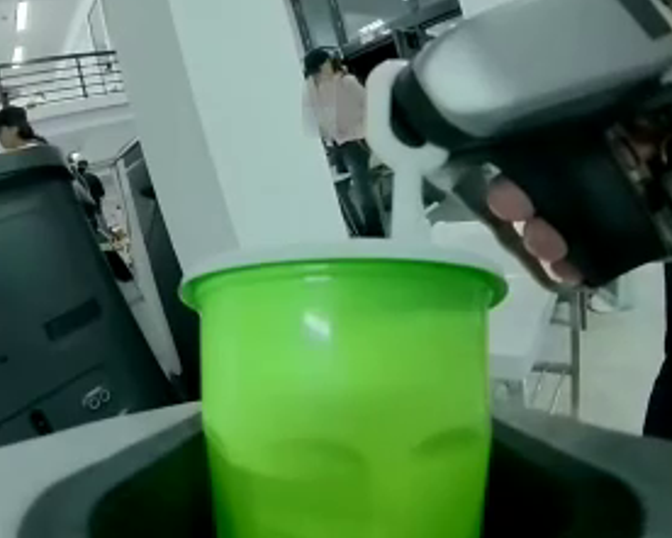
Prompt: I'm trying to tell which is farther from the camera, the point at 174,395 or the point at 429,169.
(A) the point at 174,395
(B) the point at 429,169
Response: A

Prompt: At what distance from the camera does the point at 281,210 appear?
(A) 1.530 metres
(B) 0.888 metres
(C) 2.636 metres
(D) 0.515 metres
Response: D

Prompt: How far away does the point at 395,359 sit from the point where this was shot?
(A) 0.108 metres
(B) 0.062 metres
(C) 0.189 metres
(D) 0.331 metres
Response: B

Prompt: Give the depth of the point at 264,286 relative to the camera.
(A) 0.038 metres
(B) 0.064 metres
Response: B

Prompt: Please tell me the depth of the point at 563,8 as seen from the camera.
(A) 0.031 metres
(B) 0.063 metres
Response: B

